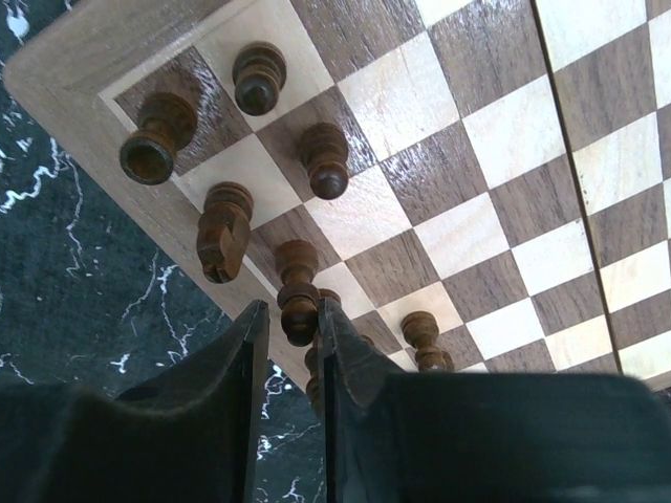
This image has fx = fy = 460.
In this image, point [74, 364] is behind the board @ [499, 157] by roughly 7 centimeters.
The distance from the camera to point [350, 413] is 7 centimeters.
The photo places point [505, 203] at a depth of 17 centimeters.
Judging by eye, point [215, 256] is 13 centimeters from the camera.
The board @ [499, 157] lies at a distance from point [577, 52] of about 4 centimeters.
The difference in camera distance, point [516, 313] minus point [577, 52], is 7 centimeters.
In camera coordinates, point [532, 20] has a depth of 13 centimeters.
